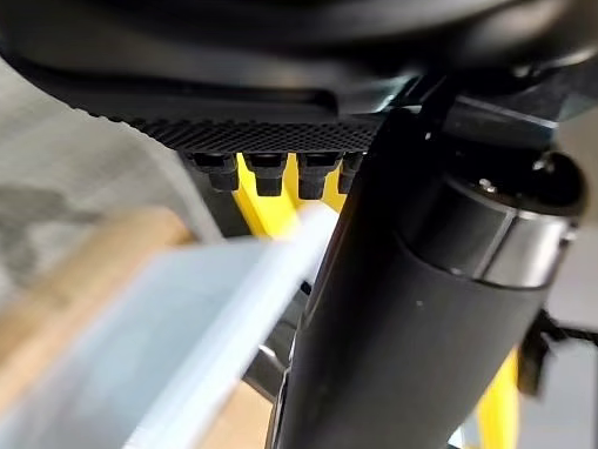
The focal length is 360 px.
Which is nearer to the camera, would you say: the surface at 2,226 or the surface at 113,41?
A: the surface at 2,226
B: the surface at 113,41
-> B
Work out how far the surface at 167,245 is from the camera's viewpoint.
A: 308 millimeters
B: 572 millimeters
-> B
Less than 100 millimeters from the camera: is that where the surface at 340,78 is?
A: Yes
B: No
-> A
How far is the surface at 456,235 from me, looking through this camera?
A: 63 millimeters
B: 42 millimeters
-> A
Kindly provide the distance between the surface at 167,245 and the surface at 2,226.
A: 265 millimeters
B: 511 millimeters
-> A
